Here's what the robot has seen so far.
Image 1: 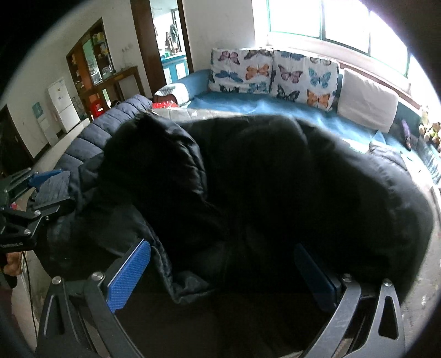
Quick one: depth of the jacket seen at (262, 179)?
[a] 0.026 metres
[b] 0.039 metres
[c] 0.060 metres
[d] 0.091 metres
d
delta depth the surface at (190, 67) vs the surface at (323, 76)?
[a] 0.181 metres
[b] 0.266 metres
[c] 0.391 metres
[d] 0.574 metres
d
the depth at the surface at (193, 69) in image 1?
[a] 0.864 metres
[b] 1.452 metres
b
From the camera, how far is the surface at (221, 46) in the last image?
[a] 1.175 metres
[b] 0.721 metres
a
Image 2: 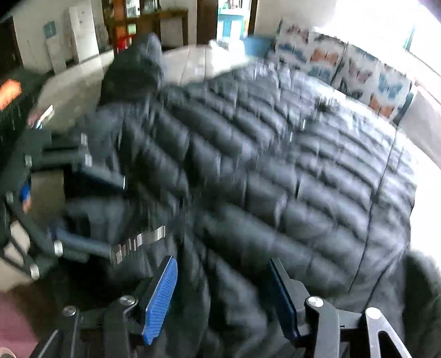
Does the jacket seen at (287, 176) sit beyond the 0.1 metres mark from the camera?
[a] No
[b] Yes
b
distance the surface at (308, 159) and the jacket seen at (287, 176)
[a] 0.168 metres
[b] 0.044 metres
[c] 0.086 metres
b
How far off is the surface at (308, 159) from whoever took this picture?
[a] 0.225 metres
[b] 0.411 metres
a
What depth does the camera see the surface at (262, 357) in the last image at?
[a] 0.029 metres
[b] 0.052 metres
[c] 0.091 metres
c
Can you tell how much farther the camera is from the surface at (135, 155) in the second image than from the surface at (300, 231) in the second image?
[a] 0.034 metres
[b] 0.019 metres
a
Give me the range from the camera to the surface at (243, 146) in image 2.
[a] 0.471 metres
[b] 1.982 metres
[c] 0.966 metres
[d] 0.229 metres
d
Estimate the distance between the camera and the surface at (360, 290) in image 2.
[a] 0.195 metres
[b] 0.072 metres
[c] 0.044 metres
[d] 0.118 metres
d
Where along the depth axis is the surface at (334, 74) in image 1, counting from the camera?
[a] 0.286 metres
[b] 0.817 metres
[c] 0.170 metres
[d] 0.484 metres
b
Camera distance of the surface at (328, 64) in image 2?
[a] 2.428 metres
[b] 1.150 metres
b
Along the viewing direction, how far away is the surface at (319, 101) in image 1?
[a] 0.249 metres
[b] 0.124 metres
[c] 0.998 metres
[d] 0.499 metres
c
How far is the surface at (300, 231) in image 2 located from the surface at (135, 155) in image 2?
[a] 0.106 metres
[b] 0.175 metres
b
